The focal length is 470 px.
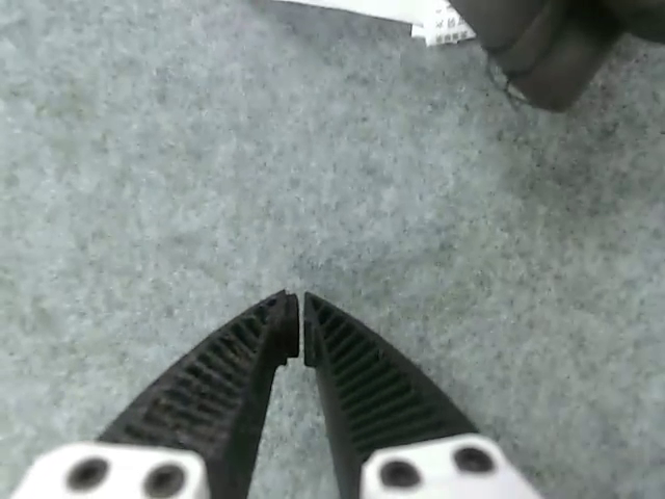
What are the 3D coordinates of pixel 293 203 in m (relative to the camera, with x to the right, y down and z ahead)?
(-0.010, -0.012, 0.138)

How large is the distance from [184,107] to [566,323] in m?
0.128

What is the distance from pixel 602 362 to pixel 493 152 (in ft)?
0.225

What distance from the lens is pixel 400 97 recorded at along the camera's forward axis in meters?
0.141

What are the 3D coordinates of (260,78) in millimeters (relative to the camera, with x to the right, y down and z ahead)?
(-20, -49, 140)

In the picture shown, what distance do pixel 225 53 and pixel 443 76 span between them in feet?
0.213

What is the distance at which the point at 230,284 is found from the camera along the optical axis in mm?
136

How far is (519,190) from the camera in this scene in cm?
14.0

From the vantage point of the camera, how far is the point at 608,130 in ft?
0.467

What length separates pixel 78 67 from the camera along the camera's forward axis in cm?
13.9

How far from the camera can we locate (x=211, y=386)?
0.092m

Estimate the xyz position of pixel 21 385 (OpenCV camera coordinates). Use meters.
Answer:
(-0.086, 0.040, 0.132)

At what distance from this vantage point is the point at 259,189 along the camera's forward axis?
138 millimetres

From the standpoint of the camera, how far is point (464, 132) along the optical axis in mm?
141

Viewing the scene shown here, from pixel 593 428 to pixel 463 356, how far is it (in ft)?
0.140

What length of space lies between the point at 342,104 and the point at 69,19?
85 mm

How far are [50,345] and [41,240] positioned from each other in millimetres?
30

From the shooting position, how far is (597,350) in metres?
0.137
